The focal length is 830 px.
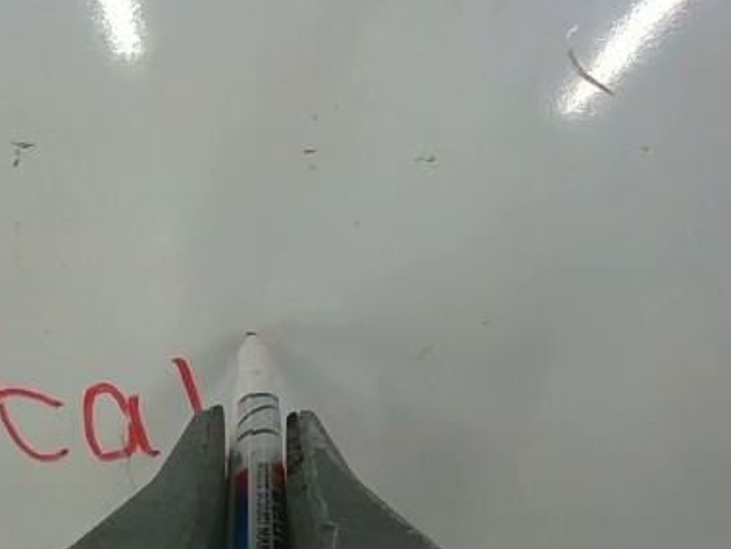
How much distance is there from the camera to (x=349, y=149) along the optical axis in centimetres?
20.4

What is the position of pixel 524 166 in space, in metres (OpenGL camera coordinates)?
(0.037, 0.025, -0.205)

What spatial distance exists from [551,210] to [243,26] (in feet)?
0.280

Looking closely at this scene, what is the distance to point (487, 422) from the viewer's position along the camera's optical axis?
0.765ft

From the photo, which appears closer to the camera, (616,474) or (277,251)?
(277,251)

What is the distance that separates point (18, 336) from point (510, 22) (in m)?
0.153

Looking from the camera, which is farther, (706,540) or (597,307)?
(706,540)

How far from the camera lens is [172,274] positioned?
21.9cm

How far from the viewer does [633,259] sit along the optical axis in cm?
21.4

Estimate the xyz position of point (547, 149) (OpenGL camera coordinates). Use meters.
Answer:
(0.041, 0.029, -0.203)

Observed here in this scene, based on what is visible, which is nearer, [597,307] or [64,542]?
[597,307]

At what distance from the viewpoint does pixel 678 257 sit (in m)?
0.213

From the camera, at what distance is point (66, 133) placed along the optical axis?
0.665ft

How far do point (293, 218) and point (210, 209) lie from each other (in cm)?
2.1

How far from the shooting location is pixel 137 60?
0.195 metres

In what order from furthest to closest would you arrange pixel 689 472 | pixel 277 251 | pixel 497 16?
pixel 689 472 > pixel 277 251 > pixel 497 16

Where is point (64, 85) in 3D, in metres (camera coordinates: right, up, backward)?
(-0.073, 0.046, -0.198)

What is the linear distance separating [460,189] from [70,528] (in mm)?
158

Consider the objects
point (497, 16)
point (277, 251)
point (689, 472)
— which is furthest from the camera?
point (689, 472)

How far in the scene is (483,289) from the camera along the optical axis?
0.719 feet

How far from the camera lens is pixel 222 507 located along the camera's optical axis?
0.106 m

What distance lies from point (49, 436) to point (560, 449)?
148 millimetres

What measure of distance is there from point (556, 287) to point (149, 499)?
144mm
